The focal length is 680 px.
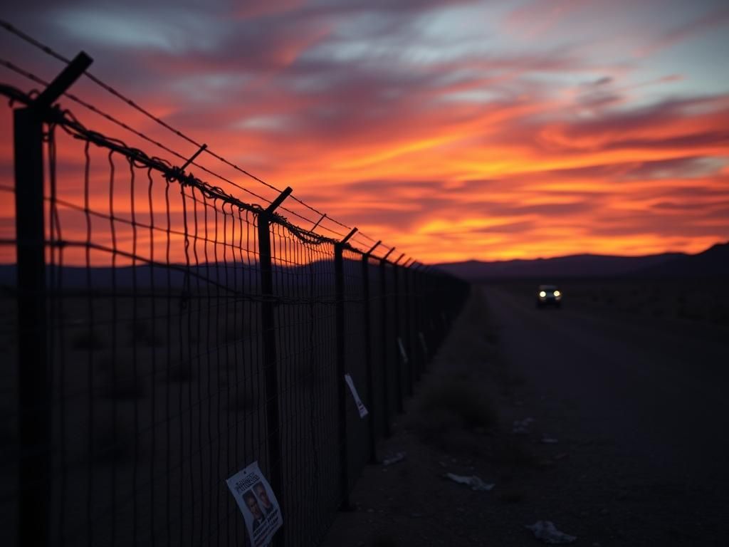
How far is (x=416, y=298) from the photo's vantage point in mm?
15344

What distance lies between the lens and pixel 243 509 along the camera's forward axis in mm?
3297

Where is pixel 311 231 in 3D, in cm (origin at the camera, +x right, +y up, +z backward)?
(-43, 34, -559)

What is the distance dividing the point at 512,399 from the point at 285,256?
30.4 ft

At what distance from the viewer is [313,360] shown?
5.83m

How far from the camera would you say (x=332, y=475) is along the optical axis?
6.36 meters

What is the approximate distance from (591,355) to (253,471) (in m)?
17.3

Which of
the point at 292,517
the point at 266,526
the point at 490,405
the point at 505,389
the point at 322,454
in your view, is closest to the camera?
the point at 266,526

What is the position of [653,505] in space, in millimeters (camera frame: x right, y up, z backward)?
(2811, -2256, -6656)

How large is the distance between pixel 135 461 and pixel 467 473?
6.32 meters

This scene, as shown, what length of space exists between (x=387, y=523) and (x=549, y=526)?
144 cm

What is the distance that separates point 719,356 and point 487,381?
7.40m

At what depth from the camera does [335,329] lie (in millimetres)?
6535

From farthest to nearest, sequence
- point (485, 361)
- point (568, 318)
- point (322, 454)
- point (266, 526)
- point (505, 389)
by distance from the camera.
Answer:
point (568, 318)
point (485, 361)
point (505, 389)
point (322, 454)
point (266, 526)

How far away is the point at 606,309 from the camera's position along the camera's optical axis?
4881 centimetres

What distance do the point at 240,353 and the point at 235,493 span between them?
15208mm

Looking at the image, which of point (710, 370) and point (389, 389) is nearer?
point (389, 389)

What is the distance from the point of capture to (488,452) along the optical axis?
8.97m

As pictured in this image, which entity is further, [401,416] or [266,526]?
[401,416]

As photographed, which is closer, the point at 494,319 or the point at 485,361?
the point at 485,361

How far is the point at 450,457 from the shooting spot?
8789 mm

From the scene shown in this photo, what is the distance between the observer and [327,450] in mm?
6094

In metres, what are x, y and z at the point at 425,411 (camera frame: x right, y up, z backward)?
(0.97, -2.19, -10.88)
